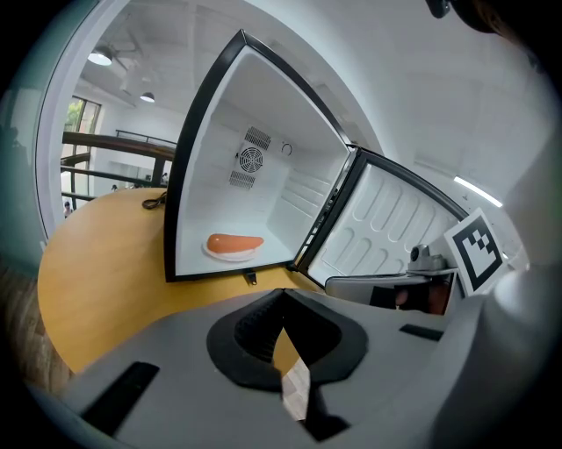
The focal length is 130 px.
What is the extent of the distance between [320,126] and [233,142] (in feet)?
0.817

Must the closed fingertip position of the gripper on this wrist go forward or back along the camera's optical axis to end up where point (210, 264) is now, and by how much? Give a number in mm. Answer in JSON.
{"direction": "forward", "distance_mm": 175}

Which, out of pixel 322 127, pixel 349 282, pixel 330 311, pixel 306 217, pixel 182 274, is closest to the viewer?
pixel 330 311

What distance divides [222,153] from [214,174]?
6.7cm

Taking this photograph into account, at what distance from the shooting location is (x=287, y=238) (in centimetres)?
51.2

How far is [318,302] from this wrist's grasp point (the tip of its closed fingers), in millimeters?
33

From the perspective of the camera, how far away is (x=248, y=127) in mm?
347

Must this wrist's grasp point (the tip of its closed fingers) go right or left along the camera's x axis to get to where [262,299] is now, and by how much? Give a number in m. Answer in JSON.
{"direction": "left", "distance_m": 0.021}

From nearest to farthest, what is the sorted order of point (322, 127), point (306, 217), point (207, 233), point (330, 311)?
point (330, 311) < point (322, 127) < point (207, 233) < point (306, 217)

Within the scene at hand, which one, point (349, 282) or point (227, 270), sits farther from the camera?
point (227, 270)

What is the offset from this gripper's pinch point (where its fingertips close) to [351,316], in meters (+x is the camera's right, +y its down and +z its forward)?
(0.031, -0.001, -0.050)

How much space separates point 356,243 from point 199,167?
0.508m

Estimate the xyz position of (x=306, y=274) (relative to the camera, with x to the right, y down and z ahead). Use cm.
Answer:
(8.3, 16.7, 41.4)

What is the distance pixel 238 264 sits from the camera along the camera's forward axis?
0.331m

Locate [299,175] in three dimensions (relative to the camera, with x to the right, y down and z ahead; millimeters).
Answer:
(70, -182, 485)

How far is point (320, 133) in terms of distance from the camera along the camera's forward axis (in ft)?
1.022

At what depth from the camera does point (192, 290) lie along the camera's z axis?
0.830 ft

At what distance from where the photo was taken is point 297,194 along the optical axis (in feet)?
1.609

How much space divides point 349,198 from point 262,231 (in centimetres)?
34.9

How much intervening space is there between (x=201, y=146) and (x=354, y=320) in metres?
0.442

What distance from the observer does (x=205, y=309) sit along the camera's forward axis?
0.069 m

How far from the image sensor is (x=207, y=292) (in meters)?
0.269

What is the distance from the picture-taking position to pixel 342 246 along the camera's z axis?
1.266ft

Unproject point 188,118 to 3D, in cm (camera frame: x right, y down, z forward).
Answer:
(-12.0, -13.5, 12.3)

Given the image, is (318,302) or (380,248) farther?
(380,248)

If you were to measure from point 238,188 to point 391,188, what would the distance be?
476mm

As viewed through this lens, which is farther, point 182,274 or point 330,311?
point 182,274
